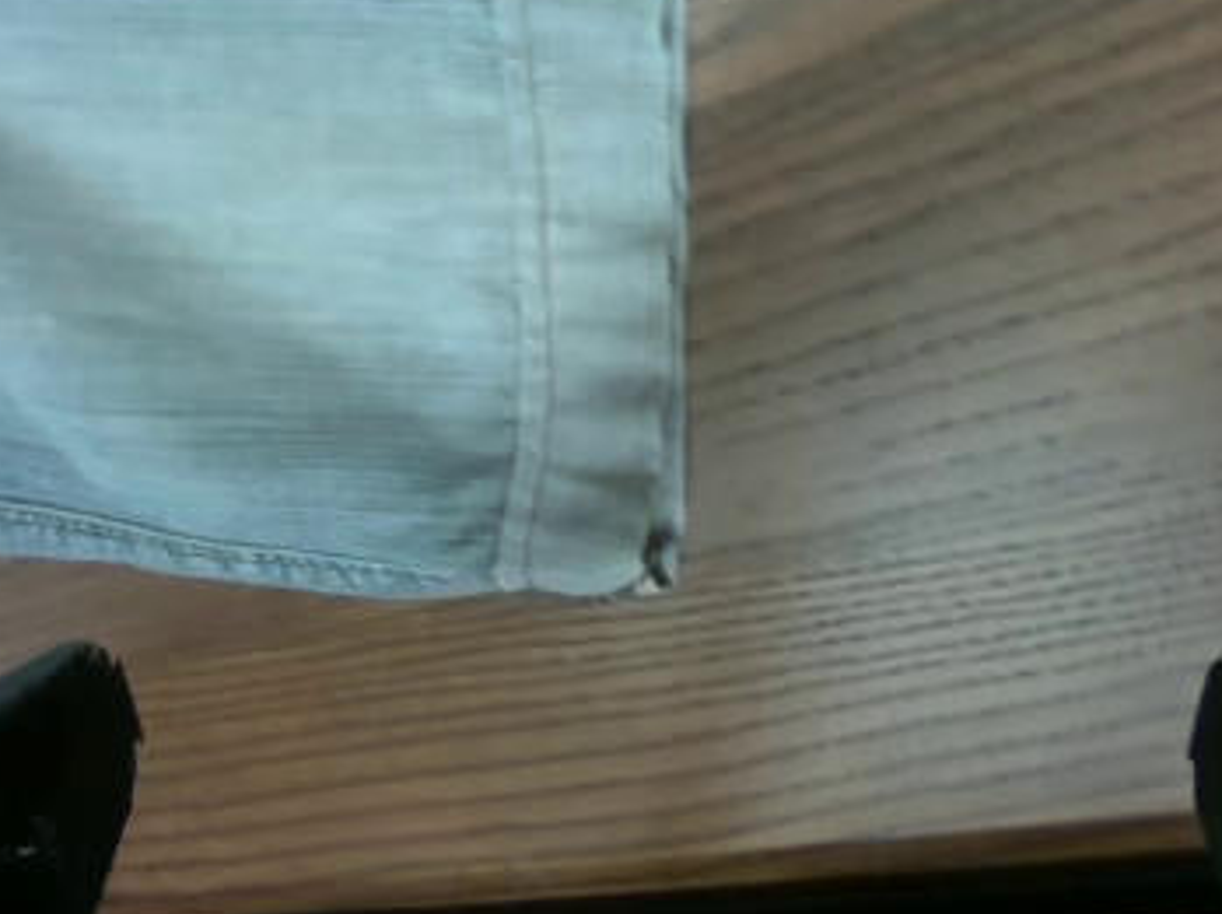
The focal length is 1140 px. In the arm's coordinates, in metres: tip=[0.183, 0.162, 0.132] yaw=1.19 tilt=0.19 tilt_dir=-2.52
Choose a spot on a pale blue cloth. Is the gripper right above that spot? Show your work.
Pale blue cloth: at (117, 138)
Where the gripper would land: (778, 242)
Offset right in the picture ≈ -0.144 m
Offset up in the picture ≈ 0.017 m
Picture right, in the arm's axes = (cos(yaw), sin(yaw)) = (cos(1.19), sin(1.19)) = (0.372, 0.928)
Picture up, in the arm's axes = (-sin(yaw), cos(yaw)) = (-0.928, 0.372)
Move = offset right · picture right + offset up · picture up = -0.144 · (0.372, 0.928) + 0.017 · (-0.928, 0.372) = (-0.069, -0.127) m
New position = tip + move = (0.183, 0.162) + (-0.069, -0.127) = (0.114, 0.035) m
Distance to move = √((-0.069)² + (-0.127)²) = 0.145 m
Lined up (within 0.02 m)? 0.145 ≥ 0.02, so no
